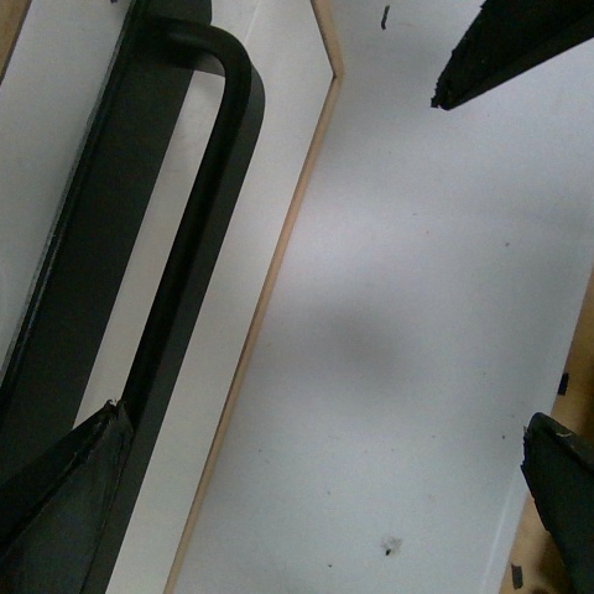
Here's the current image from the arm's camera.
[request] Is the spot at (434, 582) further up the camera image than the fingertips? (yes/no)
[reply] No.
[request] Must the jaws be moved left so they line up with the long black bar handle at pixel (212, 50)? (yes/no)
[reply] yes
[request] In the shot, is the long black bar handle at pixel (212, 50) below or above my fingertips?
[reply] The long black bar handle at pixel (212, 50) appears above the fingertips in the shot.
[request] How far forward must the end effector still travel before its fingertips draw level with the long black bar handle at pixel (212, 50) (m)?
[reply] That'd be 0.07 metres.
